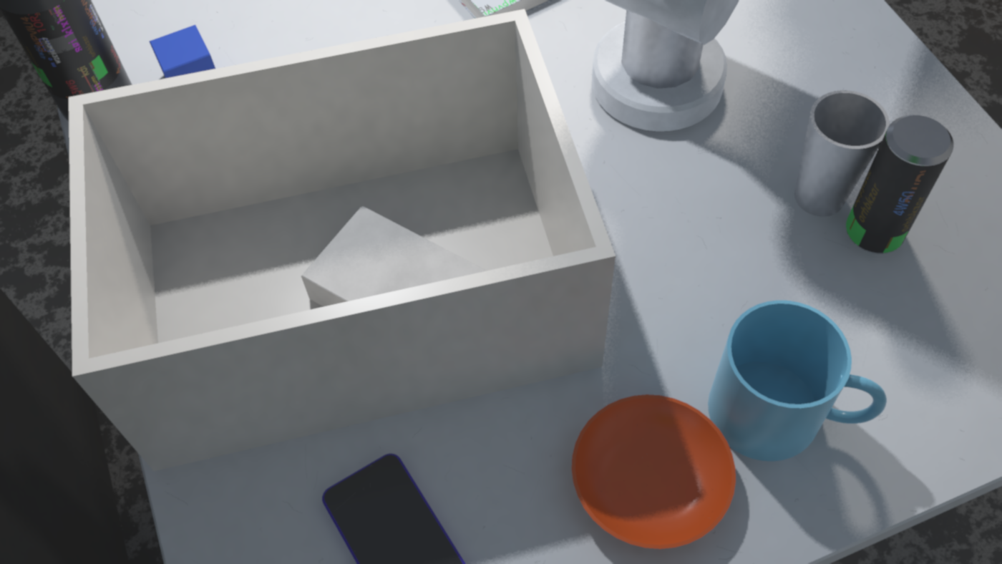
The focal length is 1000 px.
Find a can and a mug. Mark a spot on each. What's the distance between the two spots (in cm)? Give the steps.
Can: pixel (898, 182), depth ≈ 82.3 cm
Mug: pixel (787, 372), depth ≈ 84.4 cm
Offset in the image plane ≈ 17.9 cm
Depth offset = 84.4 - 82.3 = 2.1 cm
Total distance = sqrt(offset in the image plane^2 + depth offset^2) = sqrt(17.9^2 + 2.1^2) = 18.0 cm
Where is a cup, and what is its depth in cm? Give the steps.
Location: (833, 159)
Edges: (806, 211), (861, 93)
Size in the image = sqrt((861 - 806)^2 + (211 - 93)^2) = 130 px
Physical size ≈ 11.7 cm
Distance = focal length * physical size / size in the image = 1000 * 11.7 / 130 = 90.0 cm
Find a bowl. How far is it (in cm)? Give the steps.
Location: (653, 471)
Edges: (584, 425), (722, 517)
Size in the image = sqrt((722 - 584)^2 + (517 - 425)^2) = 166 px
Physical size ≈ 12.6 cm
Distance = focal length * physical size / size in the image = 1000 * 12.6 / 166 = 75.9 cm
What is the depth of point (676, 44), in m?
0.930
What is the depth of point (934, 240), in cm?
91.5
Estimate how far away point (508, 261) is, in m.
0.913
